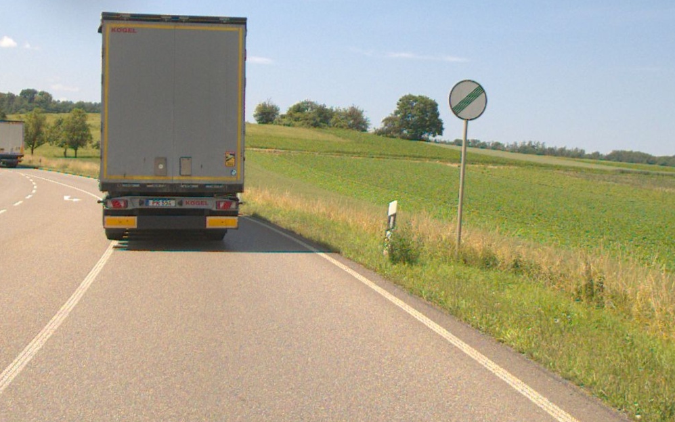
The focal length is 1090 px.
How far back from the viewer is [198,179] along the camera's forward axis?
1860 cm

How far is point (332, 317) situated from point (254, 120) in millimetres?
8122

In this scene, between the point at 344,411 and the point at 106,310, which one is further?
the point at 106,310

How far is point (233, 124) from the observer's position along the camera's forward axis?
18753 millimetres

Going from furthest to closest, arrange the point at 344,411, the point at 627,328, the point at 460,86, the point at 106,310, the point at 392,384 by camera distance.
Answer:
the point at 460,86 → the point at 106,310 → the point at 627,328 → the point at 392,384 → the point at 344,411

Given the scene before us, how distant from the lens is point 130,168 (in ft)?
60.4

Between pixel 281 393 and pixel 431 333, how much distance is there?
3.21 metres

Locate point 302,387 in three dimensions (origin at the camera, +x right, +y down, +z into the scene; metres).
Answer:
(-0.24, 1.16, 7.60)

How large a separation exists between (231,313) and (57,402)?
446cm

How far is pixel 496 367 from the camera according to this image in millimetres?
8609

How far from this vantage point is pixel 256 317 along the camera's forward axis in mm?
11083

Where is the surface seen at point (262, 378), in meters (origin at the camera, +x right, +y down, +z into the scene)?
(-0.55, 1.15, 7.94)

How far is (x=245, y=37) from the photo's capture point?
2085 centimetres

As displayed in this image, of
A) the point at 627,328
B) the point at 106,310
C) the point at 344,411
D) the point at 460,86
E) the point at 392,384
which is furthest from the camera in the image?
the point at 460,86

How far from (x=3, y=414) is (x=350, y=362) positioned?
2.95m

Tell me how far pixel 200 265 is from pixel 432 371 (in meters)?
8.80

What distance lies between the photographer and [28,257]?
56.8 ft

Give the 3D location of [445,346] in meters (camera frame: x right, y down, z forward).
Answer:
(0.93, 1.12, 9.66)

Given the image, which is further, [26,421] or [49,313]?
[49,313]

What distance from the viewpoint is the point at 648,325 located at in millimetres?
11536

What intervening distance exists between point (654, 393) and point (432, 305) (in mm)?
5014

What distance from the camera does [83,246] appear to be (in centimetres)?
1972

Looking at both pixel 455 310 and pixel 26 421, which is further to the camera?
pixel 455 310
